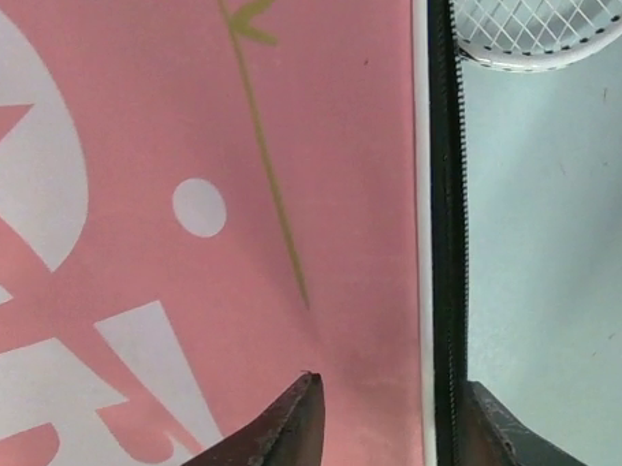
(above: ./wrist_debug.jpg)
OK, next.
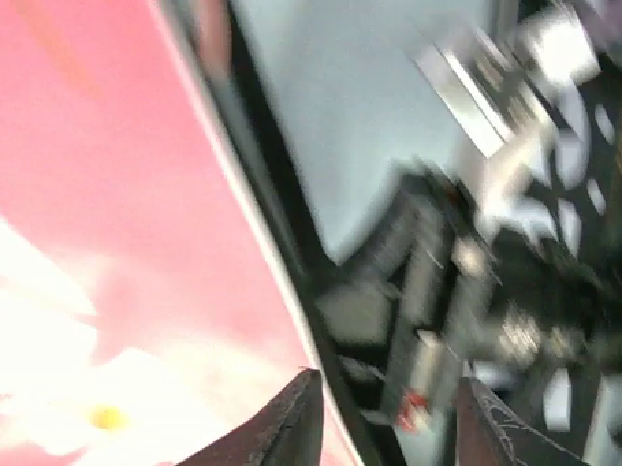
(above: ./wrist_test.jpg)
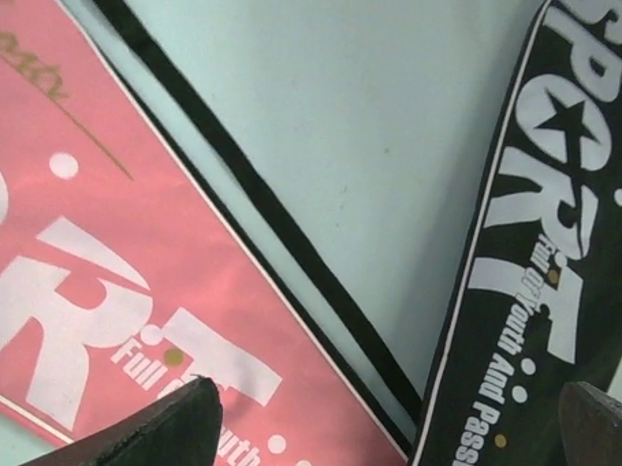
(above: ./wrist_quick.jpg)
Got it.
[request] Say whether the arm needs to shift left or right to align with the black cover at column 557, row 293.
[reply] right
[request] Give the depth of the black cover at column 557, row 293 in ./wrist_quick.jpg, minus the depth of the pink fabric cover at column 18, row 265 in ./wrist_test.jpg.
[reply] 22.5 centimeters
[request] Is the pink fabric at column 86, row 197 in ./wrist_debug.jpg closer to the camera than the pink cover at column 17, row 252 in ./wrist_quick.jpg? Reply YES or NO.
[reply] YES
